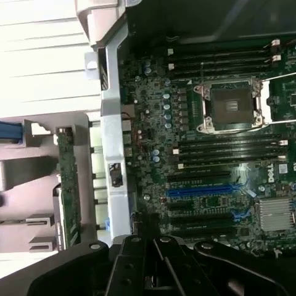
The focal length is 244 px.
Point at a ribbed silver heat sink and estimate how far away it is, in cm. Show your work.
Pixel: (275, 214)
Edges: (260, 216), (291, 213)
Size in pixels = √((291 − 260)² + (216 − 213)²) = 31 px
Actual size ≈ 4.4 cm
Distance from the camera = focal length × actual size ÷ size in pixels = 244 × 4.4 ÷ 31 = 34.6 cm
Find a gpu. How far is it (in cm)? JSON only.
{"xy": [68, 184], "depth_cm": 30.7}
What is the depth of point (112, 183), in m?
0.201
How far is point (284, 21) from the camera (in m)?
0.296
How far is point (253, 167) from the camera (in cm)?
34.4
